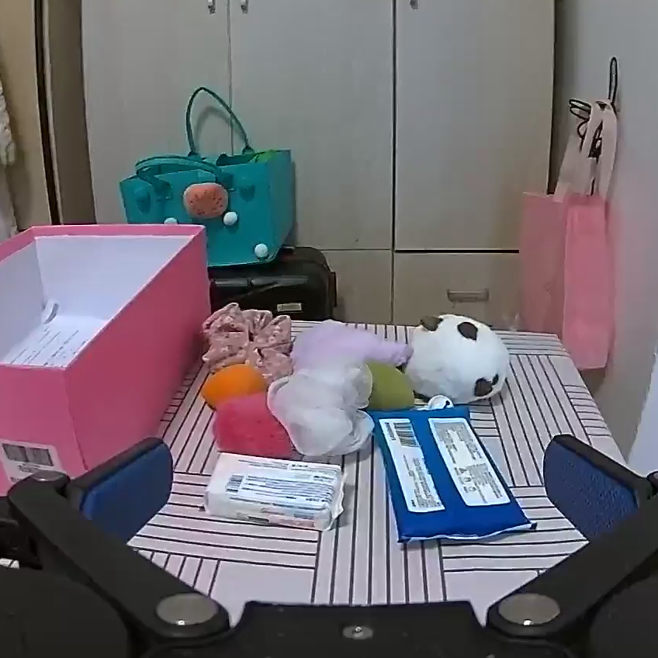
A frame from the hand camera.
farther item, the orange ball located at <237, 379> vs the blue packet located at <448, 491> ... The orange ball
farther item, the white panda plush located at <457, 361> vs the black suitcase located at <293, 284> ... The black suitcase
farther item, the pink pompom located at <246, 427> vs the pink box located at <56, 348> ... The pink box
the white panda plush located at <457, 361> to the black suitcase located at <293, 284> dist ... 70.0 centimetres
